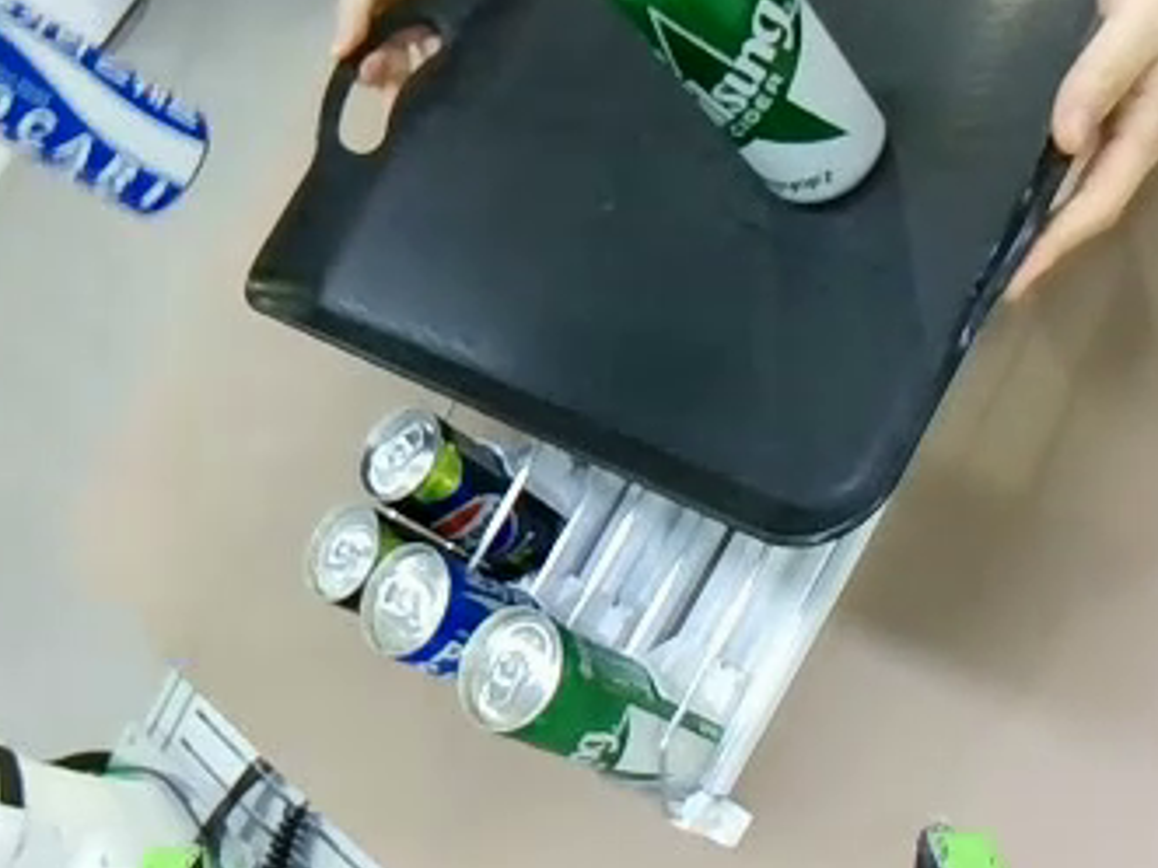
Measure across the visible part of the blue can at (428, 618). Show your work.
True span ≈ 5.0 cm
Edge pixels: (404, 662), (461, 562)
Span in the image = √((461 − 404)² + (662 − 562)²) = 115 px
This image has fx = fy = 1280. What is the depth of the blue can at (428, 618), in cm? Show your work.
Depth = focal length × true span / span in the image = 1280 × 5.0 / 115 = 55.7 cm
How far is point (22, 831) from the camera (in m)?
0.862
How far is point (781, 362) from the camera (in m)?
0.470
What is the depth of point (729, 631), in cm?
60.6
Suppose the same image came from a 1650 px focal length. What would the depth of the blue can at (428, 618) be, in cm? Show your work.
Depth = focal length × true span / span in the image = 1650 × 5.0 / 115 = 71.7 cm
